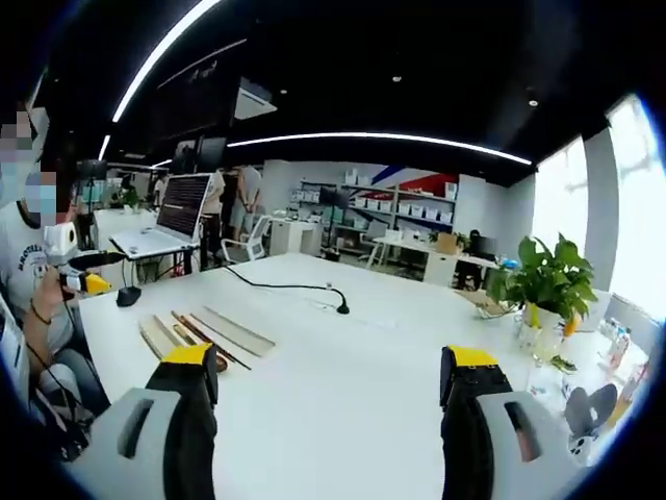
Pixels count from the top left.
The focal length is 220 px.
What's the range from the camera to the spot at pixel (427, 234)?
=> That's 10.3 ft.
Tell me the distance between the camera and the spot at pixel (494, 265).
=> It's about 7.3 ft away.
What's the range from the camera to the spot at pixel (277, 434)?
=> Roughly 0.7 ft from the viewpoint.
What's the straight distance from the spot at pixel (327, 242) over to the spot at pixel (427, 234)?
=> Just about 7.3 ft.
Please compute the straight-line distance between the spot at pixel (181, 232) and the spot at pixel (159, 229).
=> My estimate is 0.7 ft.
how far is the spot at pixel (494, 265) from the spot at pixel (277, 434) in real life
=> Somewhere around 9.8 ft.
